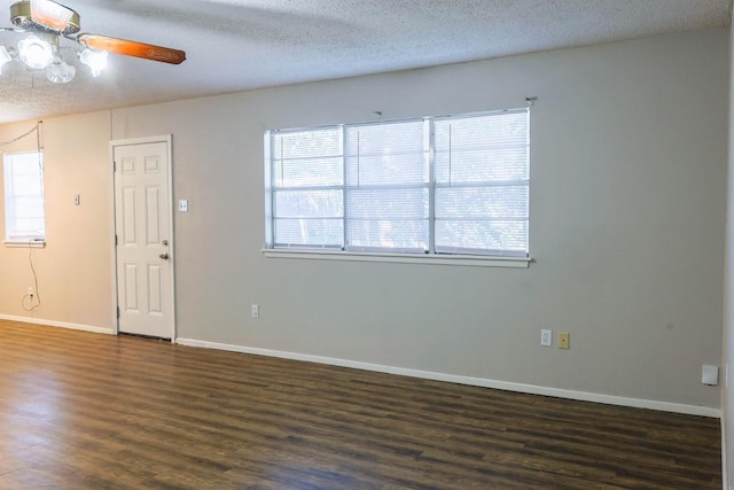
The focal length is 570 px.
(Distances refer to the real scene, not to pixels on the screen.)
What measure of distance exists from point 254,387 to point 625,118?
10.2 ft

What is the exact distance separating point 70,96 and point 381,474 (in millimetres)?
4477

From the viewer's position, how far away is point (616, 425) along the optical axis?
3.36 meters

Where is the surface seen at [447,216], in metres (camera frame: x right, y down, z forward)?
(0.60, -0.21, 4.29)

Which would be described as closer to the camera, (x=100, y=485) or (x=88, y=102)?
(x=100, y=485)

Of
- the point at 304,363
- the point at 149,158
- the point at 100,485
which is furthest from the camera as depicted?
the point at 149,158

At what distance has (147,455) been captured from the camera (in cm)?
296

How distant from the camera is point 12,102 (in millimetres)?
5516

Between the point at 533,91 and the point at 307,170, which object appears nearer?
the point at 533,91

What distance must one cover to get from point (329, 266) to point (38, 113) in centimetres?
380

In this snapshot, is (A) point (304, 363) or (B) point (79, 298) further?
(B) point (79, 298)

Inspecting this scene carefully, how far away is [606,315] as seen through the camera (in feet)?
12.3

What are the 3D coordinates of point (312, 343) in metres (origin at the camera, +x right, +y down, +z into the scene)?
(-0.47, 0.84, 4.91)

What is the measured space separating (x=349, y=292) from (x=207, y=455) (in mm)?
1997

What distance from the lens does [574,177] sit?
3826 mm

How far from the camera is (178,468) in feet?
9.19

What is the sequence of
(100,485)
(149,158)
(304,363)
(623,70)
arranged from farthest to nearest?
1. (149,158)
2. (304,363)
3. (623,70)
4. (100,485)

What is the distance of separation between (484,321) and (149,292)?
3.49 meters

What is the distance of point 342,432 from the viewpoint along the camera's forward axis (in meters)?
3.28

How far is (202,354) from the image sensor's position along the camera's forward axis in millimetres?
5242

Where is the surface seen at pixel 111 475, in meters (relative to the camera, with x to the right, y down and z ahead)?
(-1.21, 1.09, 2.73)

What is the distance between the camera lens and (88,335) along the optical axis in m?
6.07

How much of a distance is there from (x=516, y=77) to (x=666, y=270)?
1610 mm
